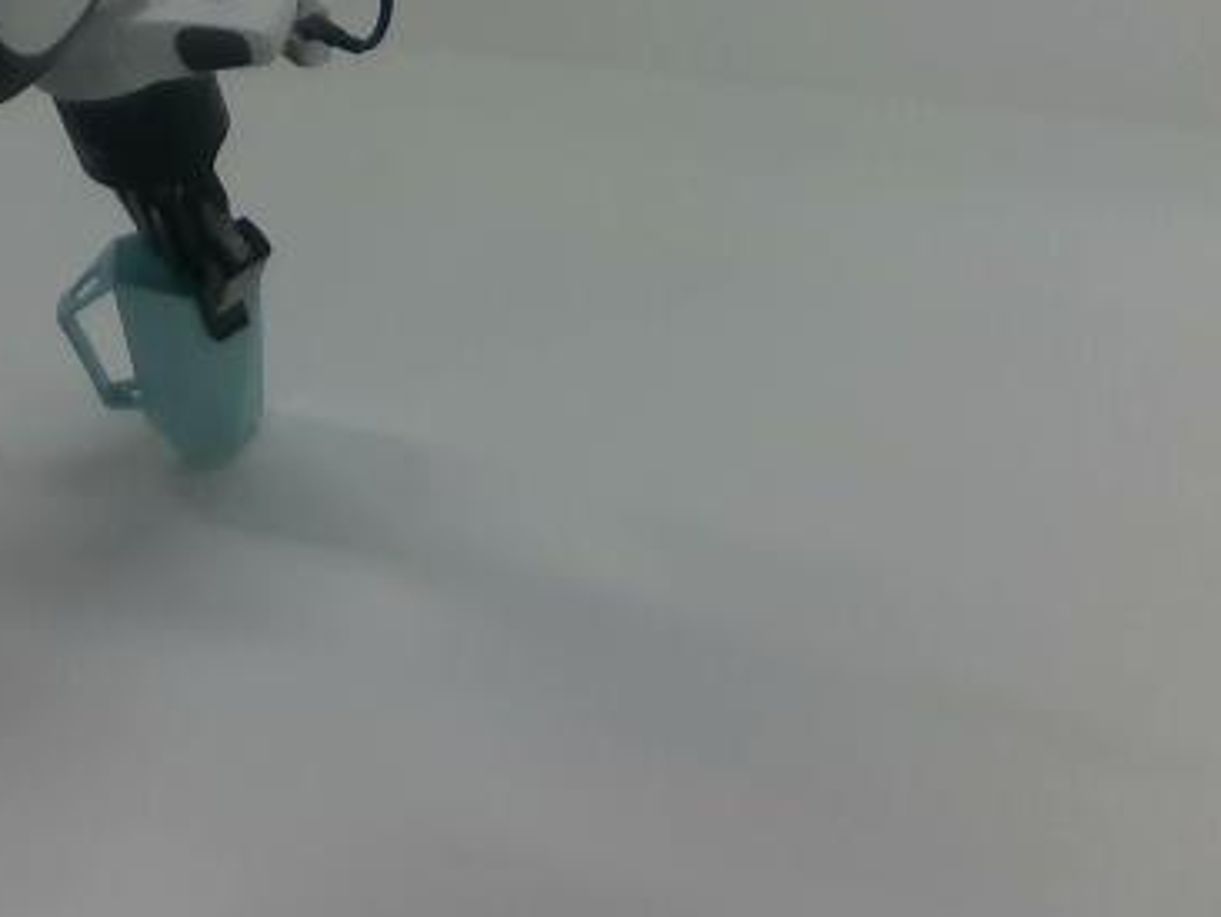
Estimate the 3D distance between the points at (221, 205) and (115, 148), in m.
0.061
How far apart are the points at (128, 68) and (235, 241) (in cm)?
10.8
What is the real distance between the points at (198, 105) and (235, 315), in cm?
14.4
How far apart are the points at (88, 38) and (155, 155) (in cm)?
7.6
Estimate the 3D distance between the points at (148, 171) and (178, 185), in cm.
1.7
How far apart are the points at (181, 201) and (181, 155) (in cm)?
2.6
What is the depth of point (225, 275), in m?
0.941
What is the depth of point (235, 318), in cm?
102.2
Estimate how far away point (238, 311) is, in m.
1.019
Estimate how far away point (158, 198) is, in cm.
95.4
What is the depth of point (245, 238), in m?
0.941
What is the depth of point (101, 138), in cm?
91.1
